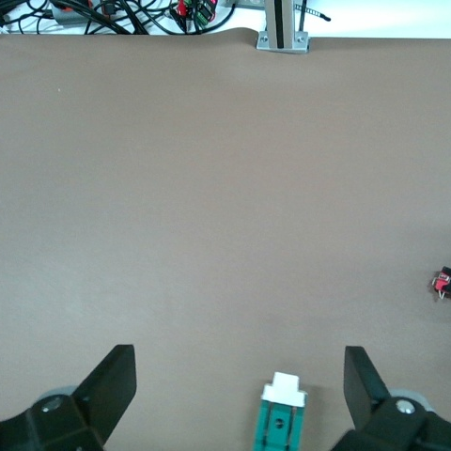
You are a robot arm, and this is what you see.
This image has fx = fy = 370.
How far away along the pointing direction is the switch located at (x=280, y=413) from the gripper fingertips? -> About 15.9 cm.
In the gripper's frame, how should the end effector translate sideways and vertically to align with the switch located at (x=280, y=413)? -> Right by 2.7 cm and down by 12.2 cm.
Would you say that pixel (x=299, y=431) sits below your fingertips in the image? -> Yes.
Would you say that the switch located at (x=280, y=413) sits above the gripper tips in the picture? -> No.
